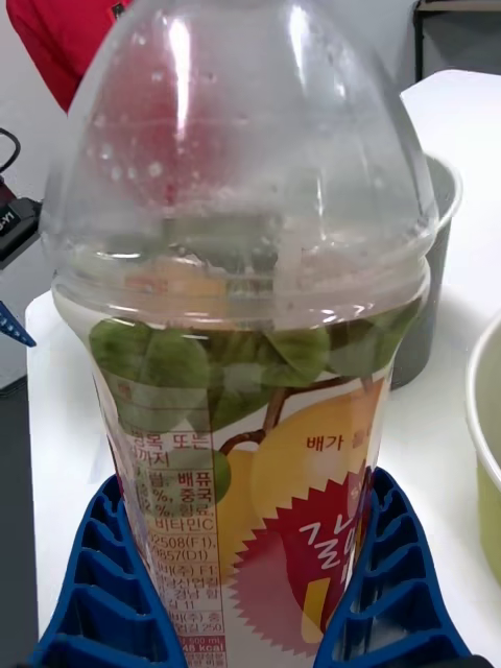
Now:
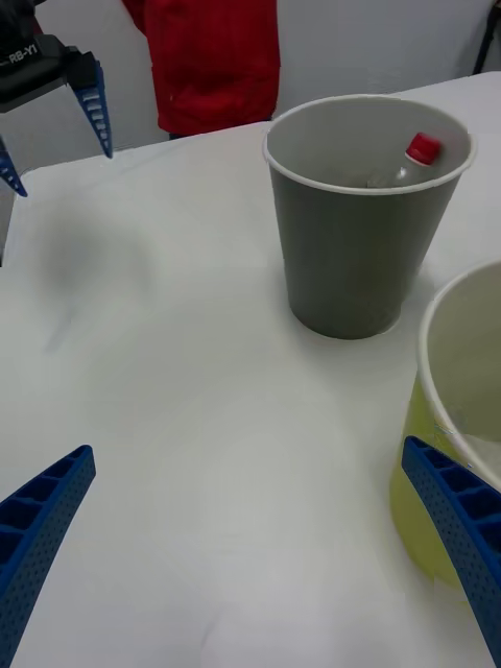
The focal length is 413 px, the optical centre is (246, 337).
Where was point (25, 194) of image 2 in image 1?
[33, 345]
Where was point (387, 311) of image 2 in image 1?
[416, 354]
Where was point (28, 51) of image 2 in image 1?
[6, 220]
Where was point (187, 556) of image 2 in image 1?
out of view
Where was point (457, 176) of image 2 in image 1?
[446, 218]
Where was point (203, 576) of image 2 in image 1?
out of view
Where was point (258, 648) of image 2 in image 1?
out of view
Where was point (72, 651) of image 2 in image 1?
out of view
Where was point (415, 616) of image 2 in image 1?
out of view
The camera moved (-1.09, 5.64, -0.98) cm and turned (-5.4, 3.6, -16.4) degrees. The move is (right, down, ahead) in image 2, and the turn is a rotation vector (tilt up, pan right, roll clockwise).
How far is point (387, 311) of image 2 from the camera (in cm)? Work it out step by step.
Same point in image 1: (416, 354)
Lens distortion: small
Corrected for the turn = (416, 354) rotated by (5.4, -3.6, 16.4) degrees = (380, 358)
Disparity in y = 358 - 311 = 47 px
Pixels from centre = 358 - 337 = 21 px
Depth = (focal length × move down - pixels from centre × move ahead) / disparity = (413 × 5.64 - 21 × (-0.98)) / 47 = (2329.32 - (-20.58)) / 47 = 2349.9 / 47 = 50.0 cm
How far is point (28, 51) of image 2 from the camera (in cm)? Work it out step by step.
Same point in image 1: (6, 220)
Lens distortion: too large to triangulate
Depth ≈ 42.9 cm
